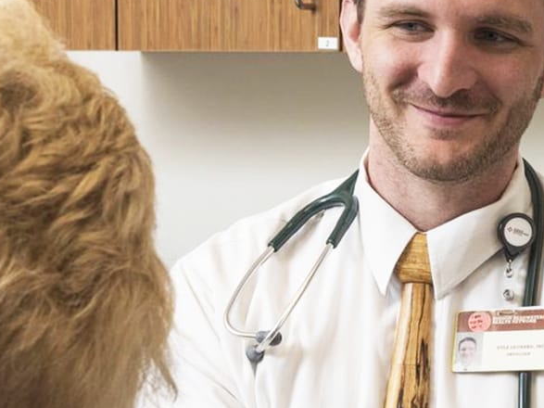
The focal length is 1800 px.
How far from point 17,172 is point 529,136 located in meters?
2.18

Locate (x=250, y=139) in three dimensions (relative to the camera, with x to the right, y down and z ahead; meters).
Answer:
(-0.04, -0.12, 3.32)

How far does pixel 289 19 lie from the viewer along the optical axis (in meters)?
2.84

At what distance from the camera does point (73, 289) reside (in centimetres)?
96

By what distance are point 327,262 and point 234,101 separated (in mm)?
1502

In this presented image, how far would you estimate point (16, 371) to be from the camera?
3.12 feet

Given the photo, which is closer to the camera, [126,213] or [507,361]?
[126,213]

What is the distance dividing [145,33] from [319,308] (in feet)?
3.99

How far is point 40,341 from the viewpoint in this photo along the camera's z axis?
0.95m

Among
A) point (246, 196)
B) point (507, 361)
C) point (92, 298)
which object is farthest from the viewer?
point (246, 196)

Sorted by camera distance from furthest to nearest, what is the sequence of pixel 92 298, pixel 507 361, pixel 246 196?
1. pixel 246 196
2. pixel 507 361
3. pixel 92 298

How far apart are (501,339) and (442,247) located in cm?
11

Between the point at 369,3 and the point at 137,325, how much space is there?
918 millimetres

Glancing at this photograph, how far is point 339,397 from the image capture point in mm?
1801

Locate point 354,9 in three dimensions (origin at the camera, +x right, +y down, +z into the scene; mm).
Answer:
(88, -206, 1918)

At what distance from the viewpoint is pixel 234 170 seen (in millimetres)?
3341

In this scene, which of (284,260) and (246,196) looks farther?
(246,196)

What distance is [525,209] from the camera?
5.99ft

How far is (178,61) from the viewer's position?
340 centimetres

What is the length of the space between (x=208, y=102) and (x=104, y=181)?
2.39m

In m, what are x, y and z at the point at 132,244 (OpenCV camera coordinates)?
(-0.08, 0.02, 1.00)

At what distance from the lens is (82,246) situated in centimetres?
97

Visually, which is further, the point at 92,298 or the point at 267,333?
the point at 267,333
